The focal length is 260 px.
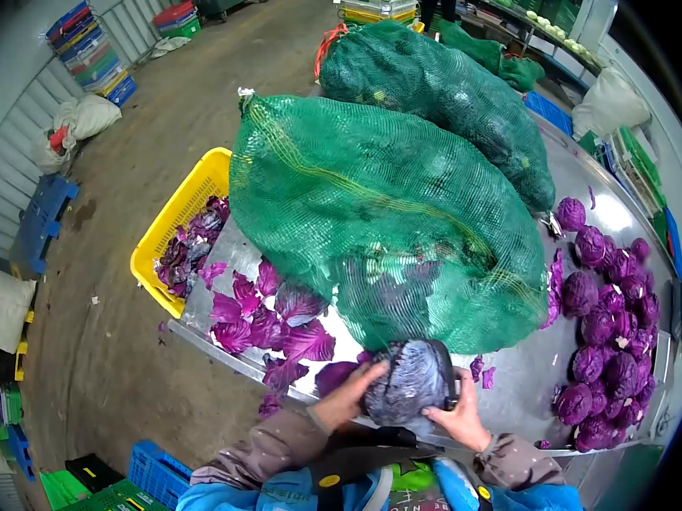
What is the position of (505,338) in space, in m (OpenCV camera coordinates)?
(0.338, 0.162, 0.435)

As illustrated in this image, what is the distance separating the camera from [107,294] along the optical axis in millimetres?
1256

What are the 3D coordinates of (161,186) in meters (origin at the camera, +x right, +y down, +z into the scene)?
(-1.231, -0.493, 1.459)

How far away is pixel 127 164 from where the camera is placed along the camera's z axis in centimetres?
155.6

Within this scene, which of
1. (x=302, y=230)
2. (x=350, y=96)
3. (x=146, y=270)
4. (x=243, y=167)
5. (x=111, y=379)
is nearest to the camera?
(x=243, y=167)

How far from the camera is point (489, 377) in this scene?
0.456 m

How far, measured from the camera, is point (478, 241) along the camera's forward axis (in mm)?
482

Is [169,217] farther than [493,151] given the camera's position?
Yes

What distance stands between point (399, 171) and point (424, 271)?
0.203 m

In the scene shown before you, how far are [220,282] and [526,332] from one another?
0.675 meters

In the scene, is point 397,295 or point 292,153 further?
point 397,295

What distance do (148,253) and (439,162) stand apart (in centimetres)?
98.1

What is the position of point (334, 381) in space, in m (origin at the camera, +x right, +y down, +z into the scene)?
(-0.007, 0.232, 0.442)

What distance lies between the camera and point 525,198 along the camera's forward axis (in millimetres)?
542

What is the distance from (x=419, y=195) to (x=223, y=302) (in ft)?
1.420

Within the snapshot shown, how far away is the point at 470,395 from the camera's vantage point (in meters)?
0.313

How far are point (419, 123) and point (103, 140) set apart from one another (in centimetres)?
291.0

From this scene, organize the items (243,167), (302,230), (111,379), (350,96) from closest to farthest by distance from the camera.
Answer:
(243,167)
(302,230)
(350,96)
(111,379)

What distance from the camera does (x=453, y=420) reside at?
0.300 m

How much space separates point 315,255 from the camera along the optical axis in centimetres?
43.2

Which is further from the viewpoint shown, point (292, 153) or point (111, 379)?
point (111, 379)

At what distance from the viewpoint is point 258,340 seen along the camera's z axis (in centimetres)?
46.2

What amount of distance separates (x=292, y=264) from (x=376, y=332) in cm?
18.8
